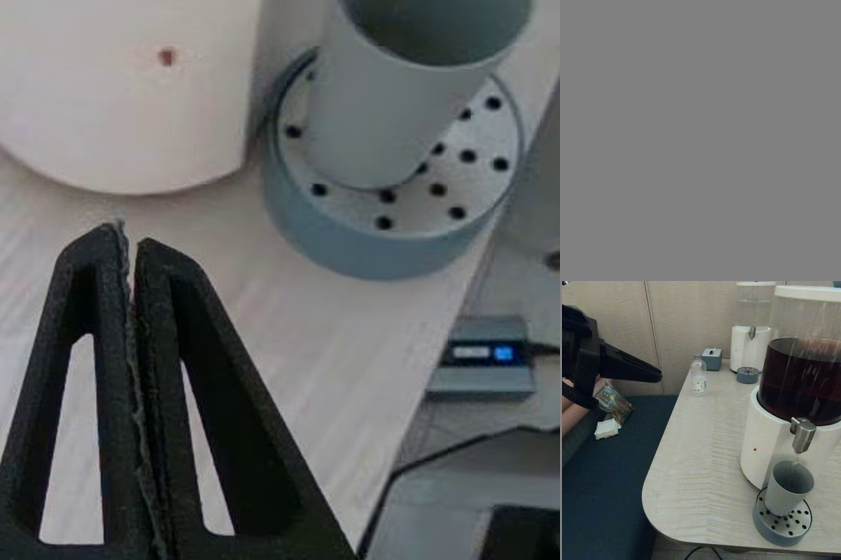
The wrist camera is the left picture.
Q: what is the distance from camera to the point at (x=491, y=306) minus the distance to the point at (x=340, y=471)
No need to be exact. Use a full sentence.
A: The point at (x=491, y=306) is more remote from the camera than the point at (x=340, y=471) by 86 centimetres.
Q: Of the two, the point at (x=226, y=204) and the point at (x=23, y=35), which is closest to the camera? Use a full sentence.
A: Weighing the point at (x=226, y=204) against the point at (x=23, y=35) for camera distance, the nearer is the point at (x=23, y=35).
Q: So how far is the point at (x=226, y=204) from the point at (x=491, y=306)? No need to be exact. Use a full sentence.
A: A string stretched from the point at (x=226, y=204) to the point at (x=491, y=306) would measure 86 centimetres.
Q: Depth reading at the point at (x=244, y=23)? No need to be exact. Use a full sentence.
A: From the lens, the point at (x=244, y=23) is about 39 centimetres away.
